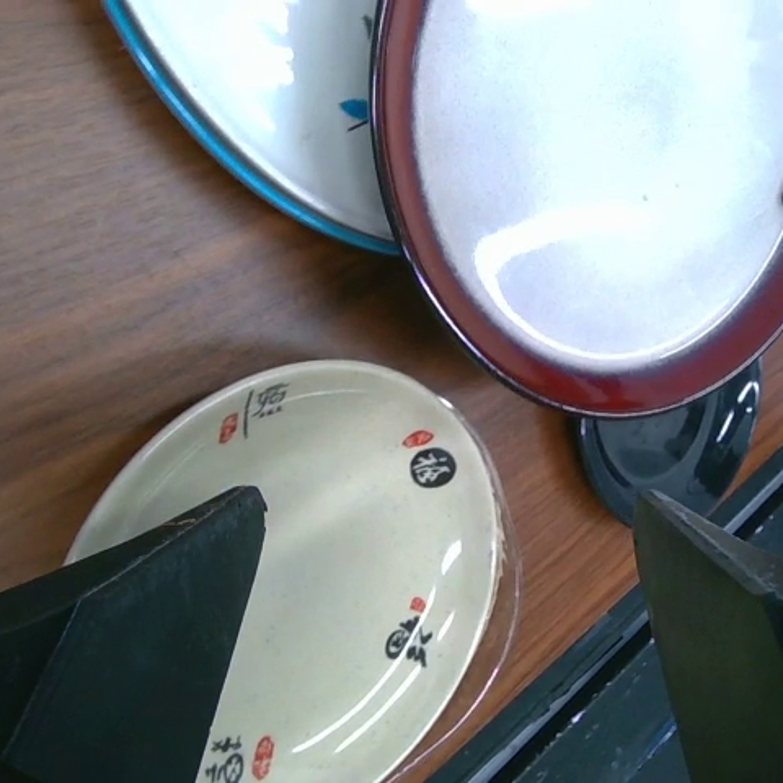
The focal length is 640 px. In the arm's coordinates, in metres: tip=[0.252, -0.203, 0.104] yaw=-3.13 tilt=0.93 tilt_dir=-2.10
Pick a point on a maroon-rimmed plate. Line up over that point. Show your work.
Maroon-rimmed plate: pixel (589, 159)
Spot straight below the gripper: (323, 455)
Offset right in the image ≈ 0.083 m
Offset up in the image ≈ 0.101 m
Image right, in the arm's axes = (cos(yaw), sin(yaw)) = (cos(-3.13), sin(-3.13)) = (-1.000, -0.012)
Image up, in the arm's axes = (-sin(yaw), cos(yaw)) = (0.012, -1.000)
Move = offset right · image right + offset up · image up = 0.083 · (-1.000, -0.012) + 0.101 · (0.012, -1.000) = (-0.082, -0.102) m
Target = tip + move = (0.252, -0.203) + (-0.082, -0.102) = (0.170, -0.305) m
Length of the move = √((-0.082)² + (-0.102)²) = 0.131 m
Lined up before the move (within 0.02 m)? 0.131 ≥ 0.02, so no
